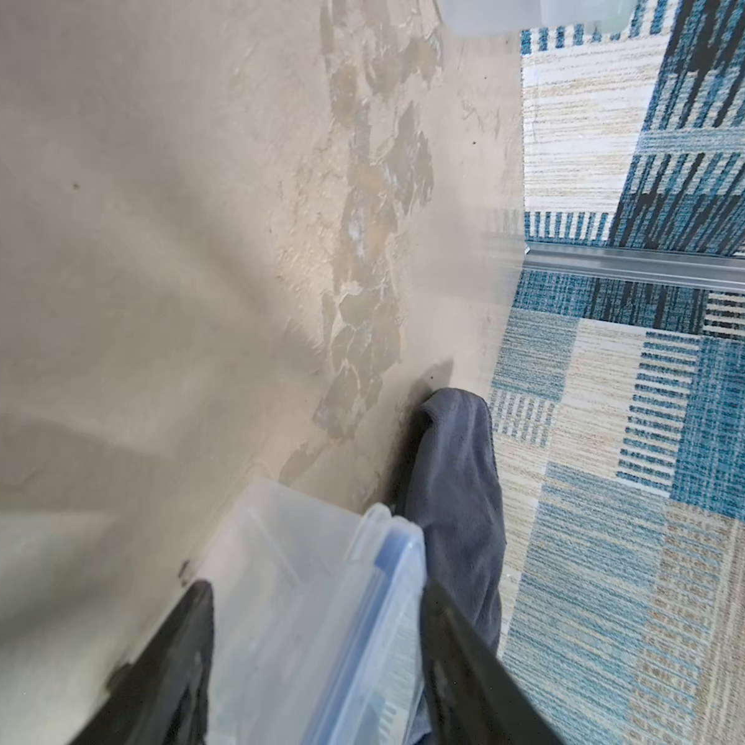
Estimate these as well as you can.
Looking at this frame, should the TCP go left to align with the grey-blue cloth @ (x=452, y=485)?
no
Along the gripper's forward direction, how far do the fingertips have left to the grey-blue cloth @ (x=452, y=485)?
146 mm
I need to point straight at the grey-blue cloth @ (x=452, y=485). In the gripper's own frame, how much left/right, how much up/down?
87 mm to the right, 102 mm down
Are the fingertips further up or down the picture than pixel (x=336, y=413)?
down
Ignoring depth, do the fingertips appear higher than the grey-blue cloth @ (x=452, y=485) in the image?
no
